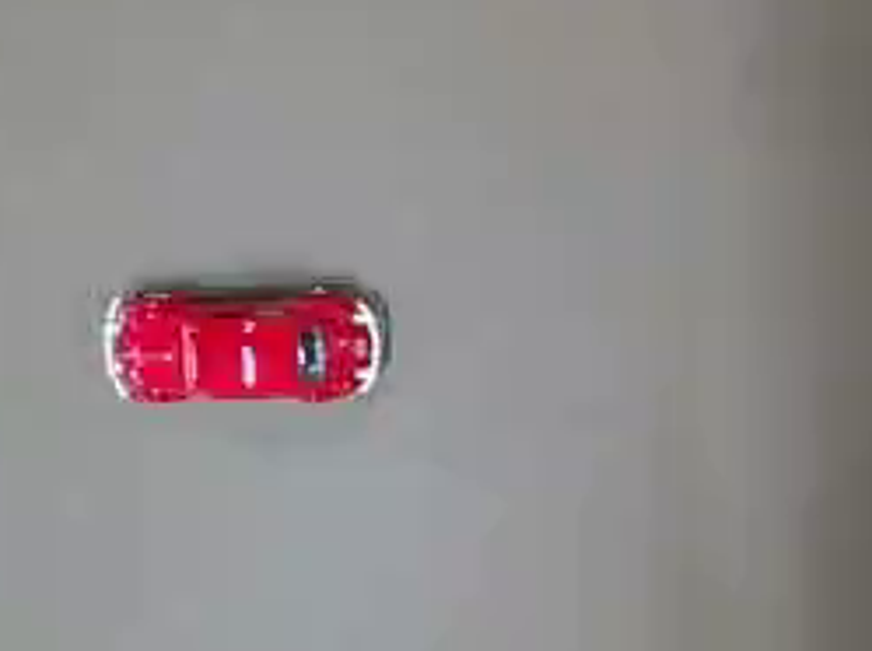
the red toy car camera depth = 56.5 cm
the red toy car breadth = 4.2 cm
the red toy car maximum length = 11.7 cm
